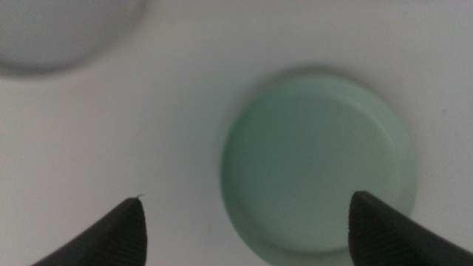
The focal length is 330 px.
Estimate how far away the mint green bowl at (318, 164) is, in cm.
31.5
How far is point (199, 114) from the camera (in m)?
0.316
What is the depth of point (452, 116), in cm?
33.5
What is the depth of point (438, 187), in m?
0.323
